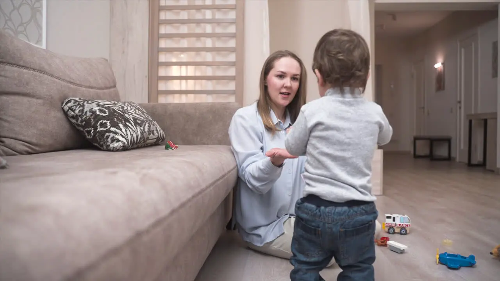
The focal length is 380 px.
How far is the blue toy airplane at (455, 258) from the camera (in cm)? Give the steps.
Endpoints: (436, 257), (475, 263)
Physical span ≈ 17.0 cm
Span in the image = √((475 - 436)² + (263 - 257)²) = 39 px
Distance from the camera = focal length × physical span / span in the image = 380 × 17.0 / 39 = 165.6 cm
